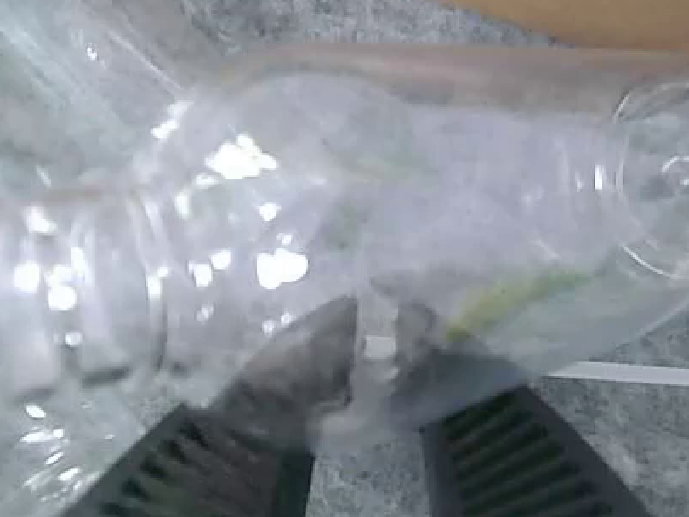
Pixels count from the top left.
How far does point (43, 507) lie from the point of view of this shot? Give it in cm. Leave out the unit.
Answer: 14.2
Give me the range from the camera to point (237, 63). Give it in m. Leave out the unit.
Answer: 0.146
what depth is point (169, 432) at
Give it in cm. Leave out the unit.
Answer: 10.3
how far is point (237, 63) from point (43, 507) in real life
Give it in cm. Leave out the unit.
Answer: 8.6
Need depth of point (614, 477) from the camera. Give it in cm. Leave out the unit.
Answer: 9.2
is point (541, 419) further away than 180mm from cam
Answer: No.
